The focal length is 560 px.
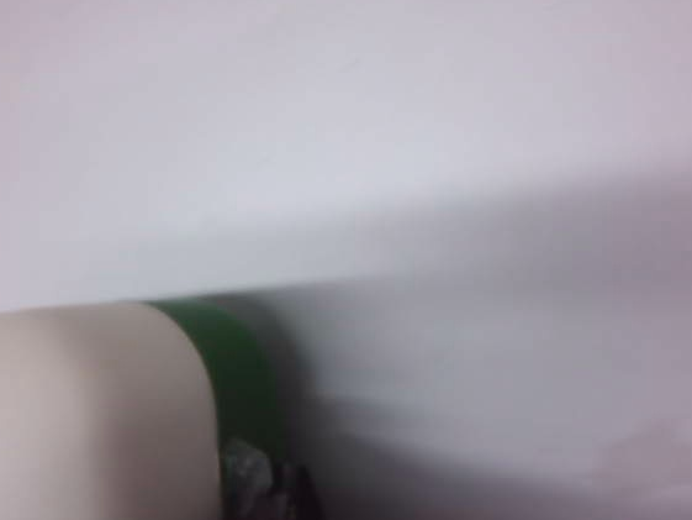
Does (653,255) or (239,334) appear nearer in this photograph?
(653,255)

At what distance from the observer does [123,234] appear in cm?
15.8

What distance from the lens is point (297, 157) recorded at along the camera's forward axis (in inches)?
5.26

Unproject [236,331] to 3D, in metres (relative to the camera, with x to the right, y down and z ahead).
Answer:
(-0.024, 0.016, 0.122)

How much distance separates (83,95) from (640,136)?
0.148 metres

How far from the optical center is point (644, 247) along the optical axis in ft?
0.333

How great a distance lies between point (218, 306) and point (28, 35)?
0.119 metres

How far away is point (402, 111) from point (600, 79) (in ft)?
0.128

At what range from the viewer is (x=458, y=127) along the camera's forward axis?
117 millimetres

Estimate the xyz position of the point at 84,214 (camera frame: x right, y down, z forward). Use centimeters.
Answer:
(-7.7, -1.3, 16.5)

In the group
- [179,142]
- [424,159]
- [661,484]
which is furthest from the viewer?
[179,142]

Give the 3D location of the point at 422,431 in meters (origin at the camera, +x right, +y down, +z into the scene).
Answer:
(0.016, 0.036, 0.119)

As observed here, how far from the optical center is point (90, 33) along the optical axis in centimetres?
16.6

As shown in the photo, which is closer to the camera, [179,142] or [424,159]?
[424,159]

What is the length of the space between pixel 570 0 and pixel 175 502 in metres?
0.112

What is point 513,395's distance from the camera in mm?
111

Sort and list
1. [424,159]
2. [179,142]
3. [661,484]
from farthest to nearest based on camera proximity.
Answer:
1. [179,142]
2. [424,159]
3. [661,484]

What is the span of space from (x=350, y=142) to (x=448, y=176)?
0.025 metres

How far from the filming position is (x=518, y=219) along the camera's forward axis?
0.111 meters

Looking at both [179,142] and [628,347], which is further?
[179,142]

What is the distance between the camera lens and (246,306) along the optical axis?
0.139 m

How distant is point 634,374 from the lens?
10.2cm

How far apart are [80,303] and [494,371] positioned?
119 mm
